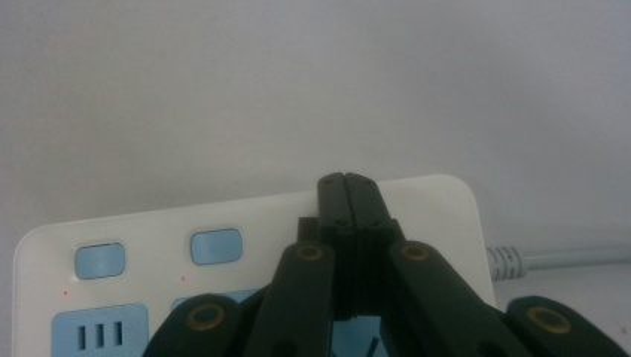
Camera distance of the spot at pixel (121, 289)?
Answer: 111mm
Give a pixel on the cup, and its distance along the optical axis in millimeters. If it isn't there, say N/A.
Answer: N/A
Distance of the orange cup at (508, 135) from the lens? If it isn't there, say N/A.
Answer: N/A
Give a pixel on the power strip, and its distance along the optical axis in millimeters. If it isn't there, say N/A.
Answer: (246, 229), 113mm
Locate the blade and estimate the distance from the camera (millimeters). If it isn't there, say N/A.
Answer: N/A
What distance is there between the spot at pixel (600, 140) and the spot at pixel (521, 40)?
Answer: 57mm
